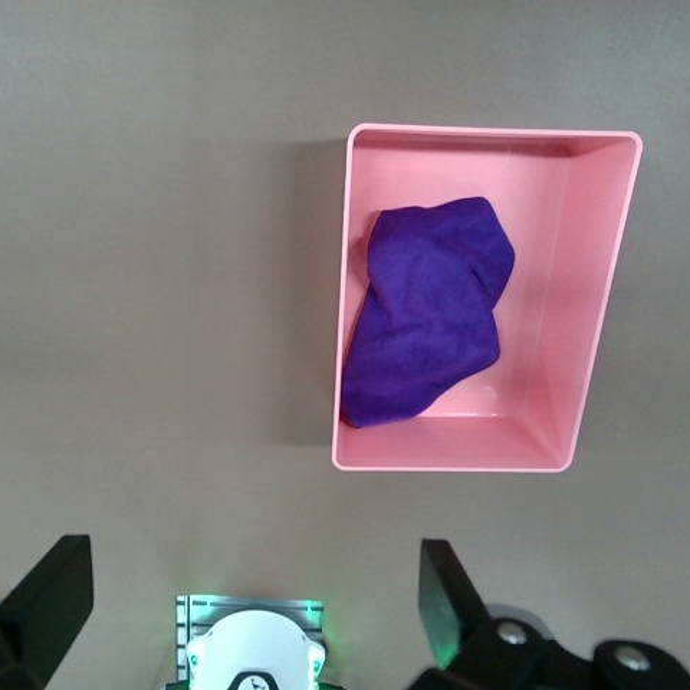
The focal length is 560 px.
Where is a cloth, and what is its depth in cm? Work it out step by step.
Position in the image: (424, 308)
Opposite edges: (412, 417), (446, 204)
Size in pixels = √((446 − 412)² + (417 − 204)²) = 216 px
True size ≈ 23.7 cm
Depth = focal length × true size ÷ size in pixels = 560 × 23.7 ÷ 216 = 61.4 cm
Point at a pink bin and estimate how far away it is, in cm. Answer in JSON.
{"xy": [597, 288], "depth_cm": 50.0}
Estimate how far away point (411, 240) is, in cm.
54.2
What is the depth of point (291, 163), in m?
0.546
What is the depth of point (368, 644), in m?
0.772
